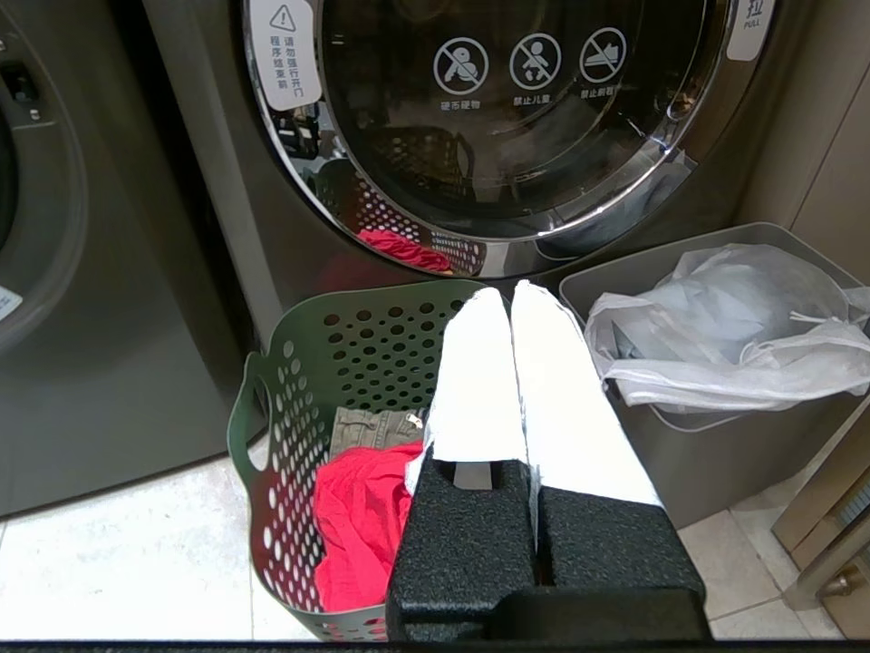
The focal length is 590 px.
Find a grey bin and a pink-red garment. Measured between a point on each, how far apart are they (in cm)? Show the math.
Grey bin: at (713, 454), depth: about 70.4 cm
Pink-red garment: at (391, 243), depth: about 69.4 cm
Gap in the image plane: about 45.8 cm
Depth gap = 70.4 - 69.4 = 1.0 cm
Total distance = sqrt(gap in the image plane^2 + depth gap^2) = sqrt(45.8^2 + 1.0^2) = 45.8 cm
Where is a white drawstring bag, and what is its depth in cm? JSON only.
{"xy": [741, 338], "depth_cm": 67.3}
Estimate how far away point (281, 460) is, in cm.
63.9
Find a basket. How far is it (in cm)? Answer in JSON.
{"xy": [351, 356], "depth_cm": 79.6}
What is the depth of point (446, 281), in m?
0.75
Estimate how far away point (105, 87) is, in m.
0.55
